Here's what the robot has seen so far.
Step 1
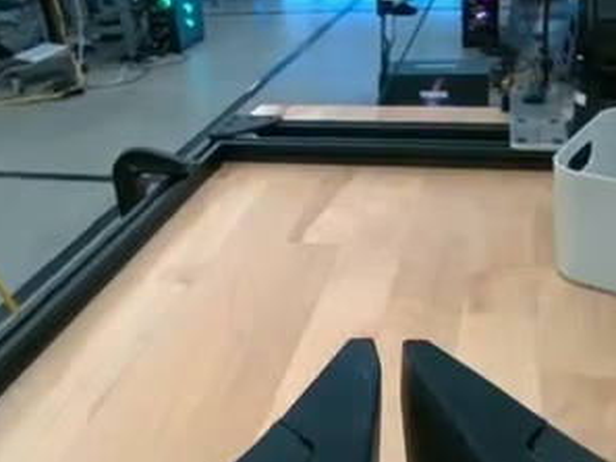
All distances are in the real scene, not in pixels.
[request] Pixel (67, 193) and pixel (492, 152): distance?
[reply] About 241.6 centimetres
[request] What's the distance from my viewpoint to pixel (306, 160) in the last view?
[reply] About 65.9 centimetres
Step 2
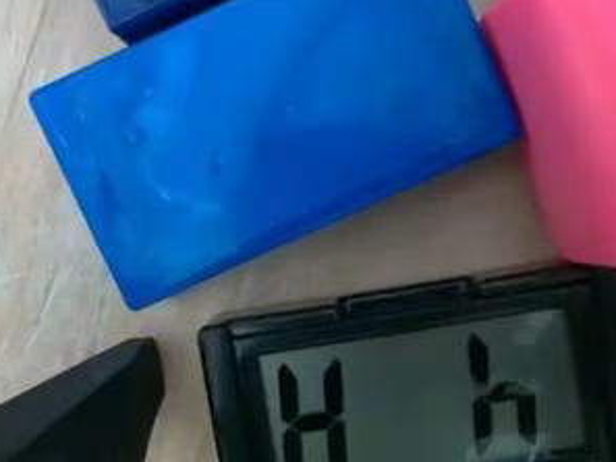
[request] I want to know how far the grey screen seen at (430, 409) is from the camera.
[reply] About 9.0 centimetres
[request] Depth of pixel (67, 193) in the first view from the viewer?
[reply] About 273.7 centimetres
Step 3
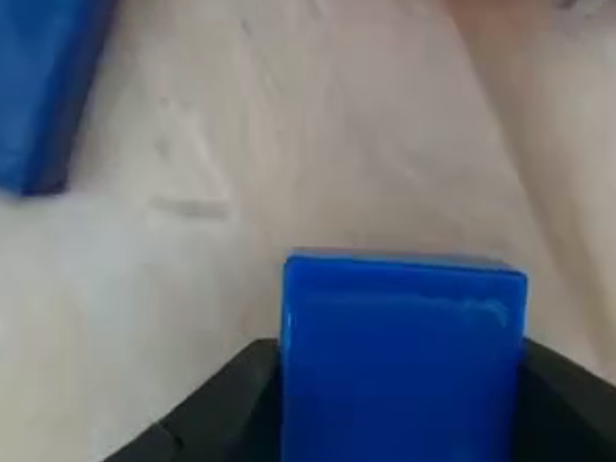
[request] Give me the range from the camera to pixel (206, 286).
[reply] About 12.4 centimetres
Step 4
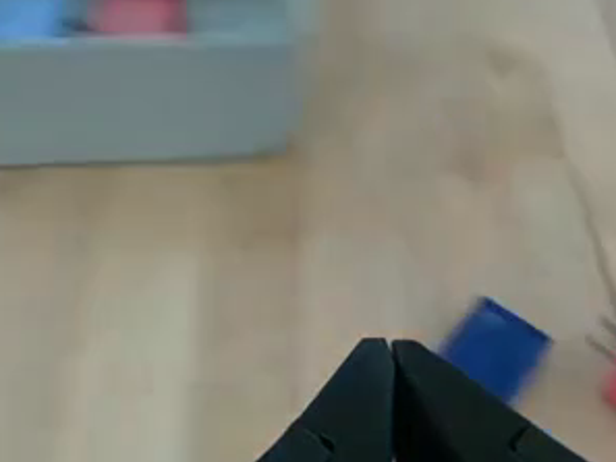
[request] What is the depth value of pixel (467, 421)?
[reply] About 7.4 centimetres
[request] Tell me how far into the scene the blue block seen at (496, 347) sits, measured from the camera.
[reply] About 27.1 centimetres
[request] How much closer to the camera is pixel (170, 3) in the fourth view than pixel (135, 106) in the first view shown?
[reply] 326.2 centimetres
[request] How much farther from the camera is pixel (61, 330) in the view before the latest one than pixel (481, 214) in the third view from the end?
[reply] 2.1 centimetres
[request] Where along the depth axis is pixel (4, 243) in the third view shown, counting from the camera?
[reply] About 12.4 centimetres
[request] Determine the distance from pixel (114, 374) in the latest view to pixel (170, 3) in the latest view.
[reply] About 21.7 centimetres
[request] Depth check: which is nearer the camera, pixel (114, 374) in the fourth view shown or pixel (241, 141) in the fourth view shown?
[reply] Pixel (114, 374) in the fourth view shown
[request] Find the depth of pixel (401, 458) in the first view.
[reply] About 32.4 centimetres
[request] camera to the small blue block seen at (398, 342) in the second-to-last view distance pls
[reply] About 9.4 centimetres
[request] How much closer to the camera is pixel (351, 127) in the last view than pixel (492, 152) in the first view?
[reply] 24.7 centimetres
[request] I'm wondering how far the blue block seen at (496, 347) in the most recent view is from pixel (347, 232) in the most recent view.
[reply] About 9.0 centimetres
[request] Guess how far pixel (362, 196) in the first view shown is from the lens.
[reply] About 58.3 centimetres
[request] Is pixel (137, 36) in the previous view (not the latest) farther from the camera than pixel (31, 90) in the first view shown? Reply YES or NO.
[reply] NO
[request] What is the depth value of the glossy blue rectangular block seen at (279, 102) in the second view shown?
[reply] About 8.8 centimetres
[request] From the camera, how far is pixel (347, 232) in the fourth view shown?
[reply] About 32.2 centimetres
